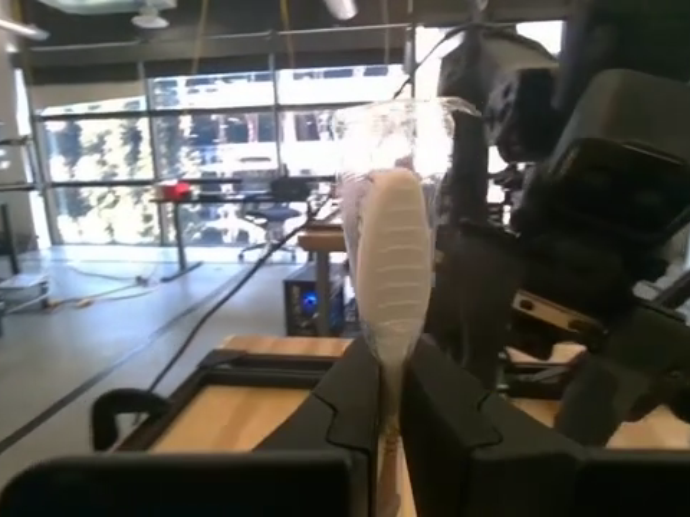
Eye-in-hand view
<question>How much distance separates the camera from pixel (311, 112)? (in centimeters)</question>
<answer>Around 435.0 centimeters.</answer>
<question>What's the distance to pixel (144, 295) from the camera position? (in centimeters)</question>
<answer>Around 383.3 centimeters.</answer>
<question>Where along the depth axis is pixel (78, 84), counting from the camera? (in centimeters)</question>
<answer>Around 452.6 centimeters.</answer>
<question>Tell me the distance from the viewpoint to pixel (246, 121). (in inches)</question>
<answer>Around 174.5 inches.</answer>
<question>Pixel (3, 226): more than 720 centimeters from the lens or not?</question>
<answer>No.</answer>
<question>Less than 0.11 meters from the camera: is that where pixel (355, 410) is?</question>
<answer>Yes.</answer>
